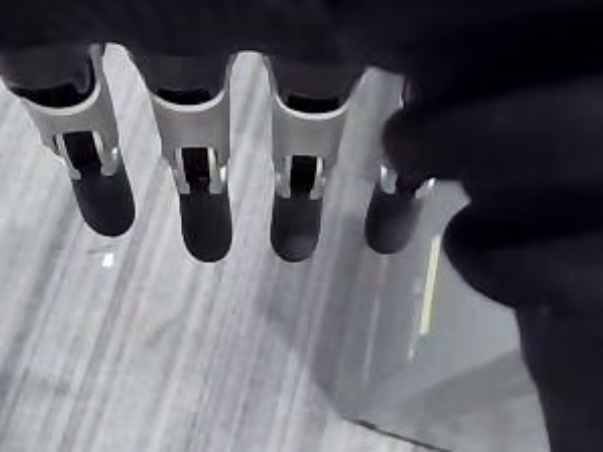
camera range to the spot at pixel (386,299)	61.5 cm
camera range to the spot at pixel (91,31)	9.0 cm
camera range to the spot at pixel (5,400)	50.8 cm
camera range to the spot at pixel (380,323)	60.3 cm
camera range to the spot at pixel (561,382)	7.1 cm
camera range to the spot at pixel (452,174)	7.0 cm
